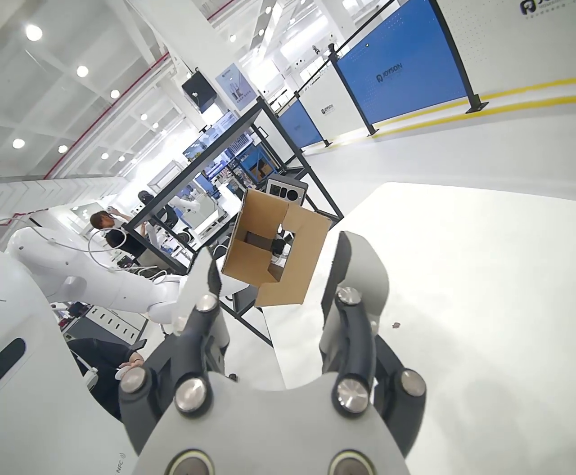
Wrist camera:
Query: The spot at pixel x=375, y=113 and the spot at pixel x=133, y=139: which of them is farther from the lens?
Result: The spot at pixel x=133, y=139, it's more distant.
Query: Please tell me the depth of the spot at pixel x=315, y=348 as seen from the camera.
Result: Roughly 0.5 meters.
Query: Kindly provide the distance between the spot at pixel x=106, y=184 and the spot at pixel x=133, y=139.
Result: I'd say 1.3 meters.
